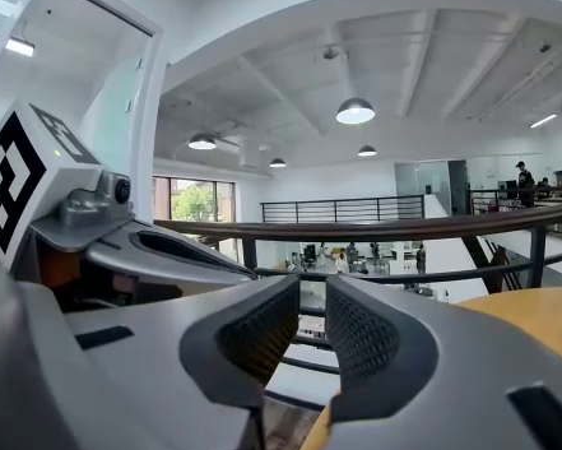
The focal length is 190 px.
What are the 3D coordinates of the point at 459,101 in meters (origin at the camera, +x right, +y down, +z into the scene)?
(4.415, -2.952, 2.886)

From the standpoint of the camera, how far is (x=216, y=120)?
4.548 m

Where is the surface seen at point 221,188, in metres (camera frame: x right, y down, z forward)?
(-2.032, -1.192, 6.384)

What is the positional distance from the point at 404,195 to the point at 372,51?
4.178 metres

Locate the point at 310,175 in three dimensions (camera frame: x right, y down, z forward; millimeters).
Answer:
(911, -1569, 5901)

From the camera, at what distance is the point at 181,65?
1094 millimetres

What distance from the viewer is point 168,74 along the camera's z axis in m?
1.183

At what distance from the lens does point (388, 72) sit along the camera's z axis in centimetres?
271.5

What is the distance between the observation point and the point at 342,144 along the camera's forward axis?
209.52 inches

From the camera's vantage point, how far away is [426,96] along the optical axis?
3.293 metres

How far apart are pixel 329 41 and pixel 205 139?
2780mm

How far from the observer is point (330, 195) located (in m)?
5.731

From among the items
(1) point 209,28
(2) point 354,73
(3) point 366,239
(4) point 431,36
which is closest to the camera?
(3) point 366,239

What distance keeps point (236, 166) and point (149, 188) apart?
193.71 inches

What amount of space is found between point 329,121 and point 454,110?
370.9 cm

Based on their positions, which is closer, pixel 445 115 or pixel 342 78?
pixel 342 78

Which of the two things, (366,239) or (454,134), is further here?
(454,134)

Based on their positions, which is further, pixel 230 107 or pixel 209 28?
pixel 230 107

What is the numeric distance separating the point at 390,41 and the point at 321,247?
5512 millimetres

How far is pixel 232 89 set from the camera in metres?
3.426

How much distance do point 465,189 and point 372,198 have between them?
3.103 metres

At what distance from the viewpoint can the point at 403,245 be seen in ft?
17.056

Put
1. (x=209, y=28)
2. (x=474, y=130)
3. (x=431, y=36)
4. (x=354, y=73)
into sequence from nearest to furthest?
(x=209, y=28) → (x=431, y=36) → (x=354, y=73) → (x=474, y=130)
